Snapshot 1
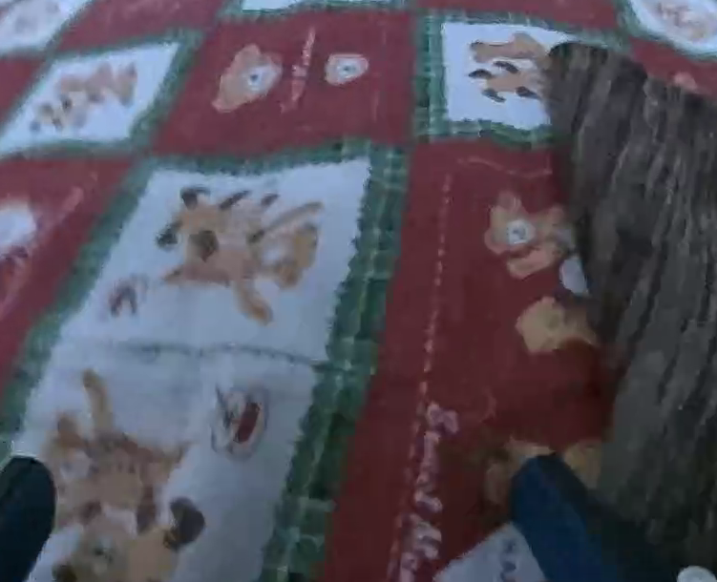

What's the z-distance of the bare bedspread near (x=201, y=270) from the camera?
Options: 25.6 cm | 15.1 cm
15.1 cm

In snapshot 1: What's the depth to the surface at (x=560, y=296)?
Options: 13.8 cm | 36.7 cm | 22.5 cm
13.8 cm

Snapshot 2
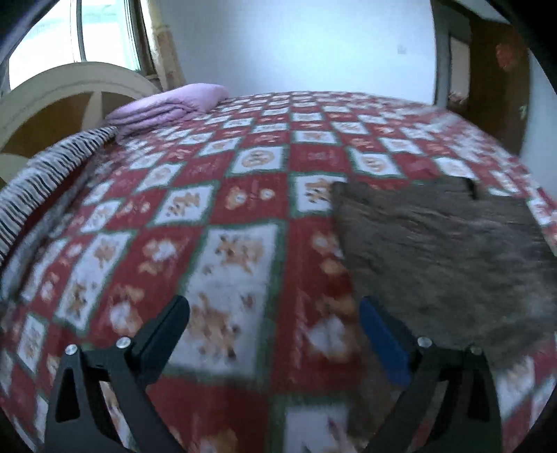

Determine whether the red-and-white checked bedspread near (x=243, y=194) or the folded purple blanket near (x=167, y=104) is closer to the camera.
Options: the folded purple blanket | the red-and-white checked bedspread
the red-and-white checked bedspread

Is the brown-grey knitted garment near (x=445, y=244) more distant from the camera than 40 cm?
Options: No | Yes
No

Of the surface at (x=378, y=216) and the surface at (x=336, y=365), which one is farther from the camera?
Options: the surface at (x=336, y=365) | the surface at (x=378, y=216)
the surface at (x=378, y=216)

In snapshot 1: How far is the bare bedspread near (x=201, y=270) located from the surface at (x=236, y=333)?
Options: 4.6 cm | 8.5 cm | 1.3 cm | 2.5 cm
2.5 cm

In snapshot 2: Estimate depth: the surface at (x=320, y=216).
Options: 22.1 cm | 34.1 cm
22.1 cm

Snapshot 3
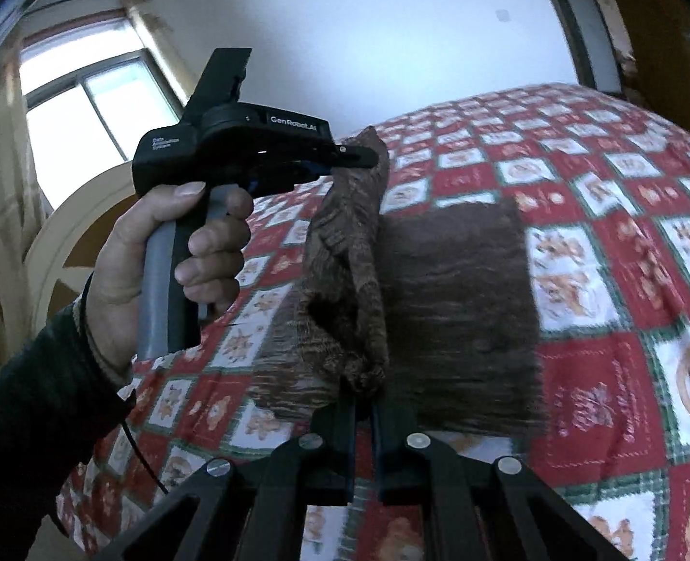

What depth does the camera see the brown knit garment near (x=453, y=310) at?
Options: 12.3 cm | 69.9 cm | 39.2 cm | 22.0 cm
22.0 cm

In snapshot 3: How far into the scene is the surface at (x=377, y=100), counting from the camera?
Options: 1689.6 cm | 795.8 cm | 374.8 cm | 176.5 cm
176.5 cm

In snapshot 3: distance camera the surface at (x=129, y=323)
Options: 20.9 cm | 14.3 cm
14.3 cm

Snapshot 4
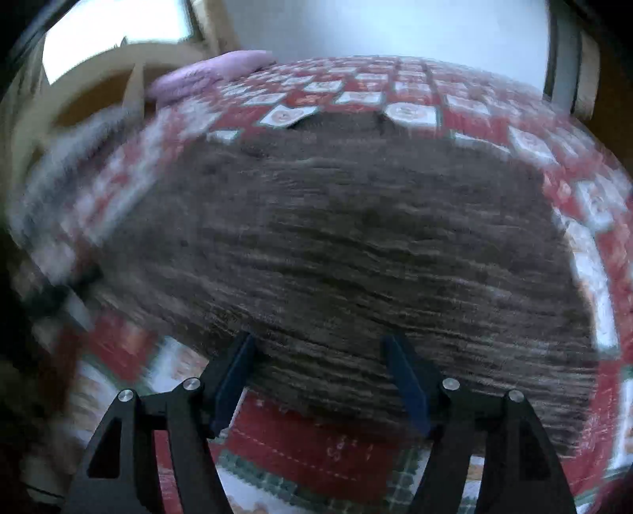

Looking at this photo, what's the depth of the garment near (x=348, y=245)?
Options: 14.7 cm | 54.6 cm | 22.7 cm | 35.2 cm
14.7 cm

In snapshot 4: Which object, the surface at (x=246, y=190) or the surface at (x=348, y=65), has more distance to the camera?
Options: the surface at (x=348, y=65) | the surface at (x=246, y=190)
the surface at (x=348, y=65)

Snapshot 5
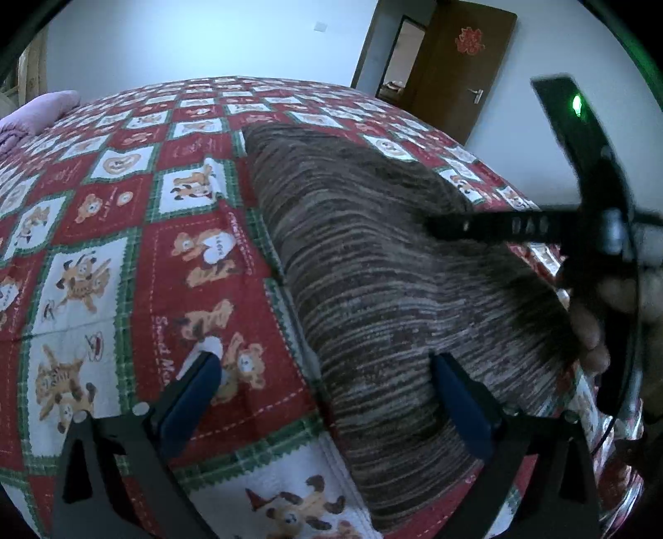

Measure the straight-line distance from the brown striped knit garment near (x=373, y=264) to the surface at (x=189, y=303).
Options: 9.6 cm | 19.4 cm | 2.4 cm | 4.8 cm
9.6 cm

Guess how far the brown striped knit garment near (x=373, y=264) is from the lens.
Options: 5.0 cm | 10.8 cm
10.8 cm

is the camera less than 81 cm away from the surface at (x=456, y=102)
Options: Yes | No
No

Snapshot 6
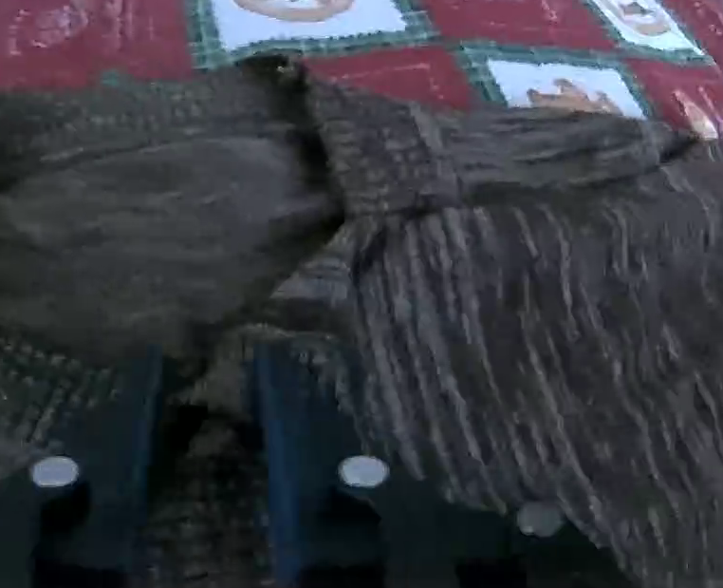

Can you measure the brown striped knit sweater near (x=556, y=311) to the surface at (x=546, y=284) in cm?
0.8 cm

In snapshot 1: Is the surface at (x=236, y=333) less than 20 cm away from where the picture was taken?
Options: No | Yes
Yes

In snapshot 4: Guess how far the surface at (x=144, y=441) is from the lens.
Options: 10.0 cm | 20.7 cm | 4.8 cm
4.8 cm

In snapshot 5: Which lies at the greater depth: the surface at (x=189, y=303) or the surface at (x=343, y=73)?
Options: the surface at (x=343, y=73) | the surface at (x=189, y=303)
the surface at (x=343, y=73)

